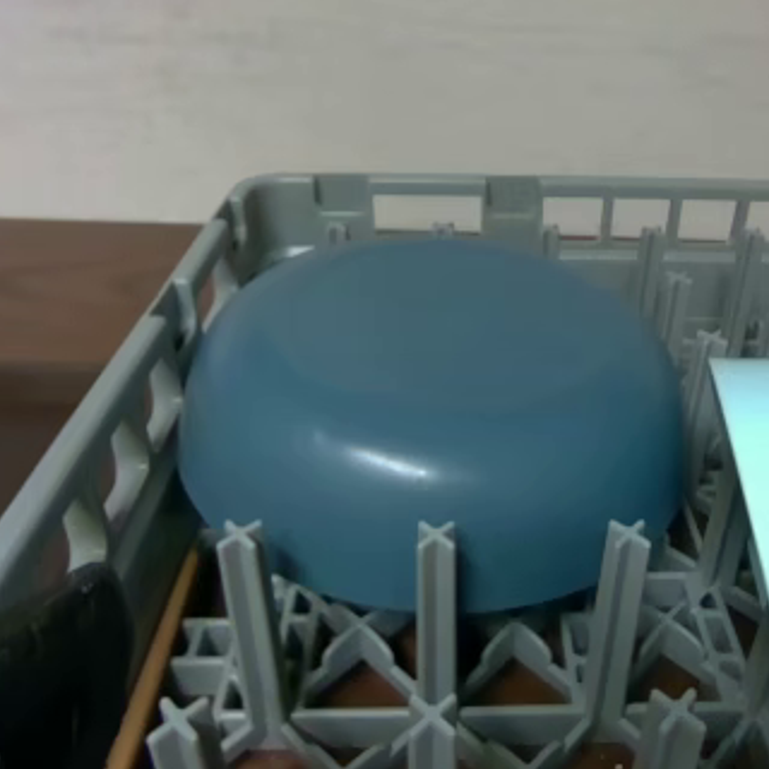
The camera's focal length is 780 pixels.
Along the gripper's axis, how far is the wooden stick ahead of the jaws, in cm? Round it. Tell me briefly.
Close to 11 centimeters.
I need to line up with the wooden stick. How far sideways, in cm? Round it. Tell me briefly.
11 centimeters to the left, approximately.
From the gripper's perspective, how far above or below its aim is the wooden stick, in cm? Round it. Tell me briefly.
Just 13 centimeters down.
